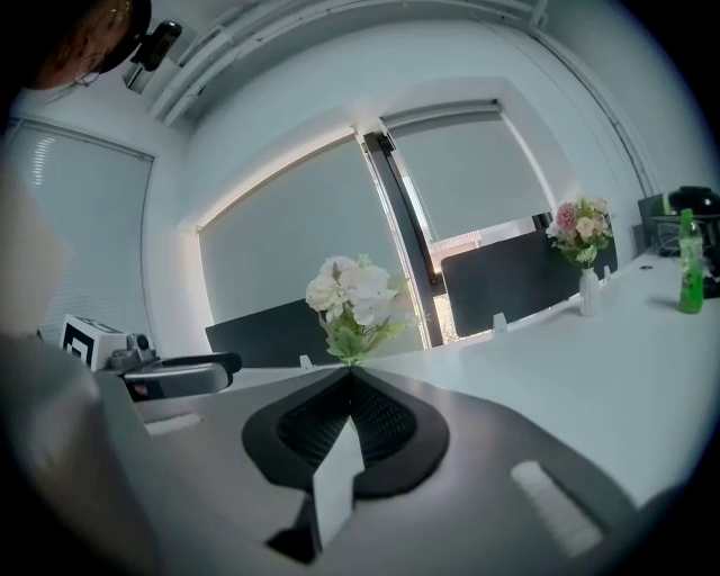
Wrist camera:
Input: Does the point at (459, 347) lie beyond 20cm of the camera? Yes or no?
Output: Yes
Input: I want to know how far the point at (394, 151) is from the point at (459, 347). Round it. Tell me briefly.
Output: Looks like 88cm.
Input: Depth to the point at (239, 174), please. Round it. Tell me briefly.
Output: 67cm from the camera.
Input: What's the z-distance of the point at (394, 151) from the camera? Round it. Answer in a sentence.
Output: It's roughly 70cm from the lens.
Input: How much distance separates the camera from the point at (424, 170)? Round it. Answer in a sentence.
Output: The depth is 61cm.
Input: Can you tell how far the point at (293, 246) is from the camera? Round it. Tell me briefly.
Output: Maybe 72cm.
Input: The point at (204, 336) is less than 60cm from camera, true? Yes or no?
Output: No
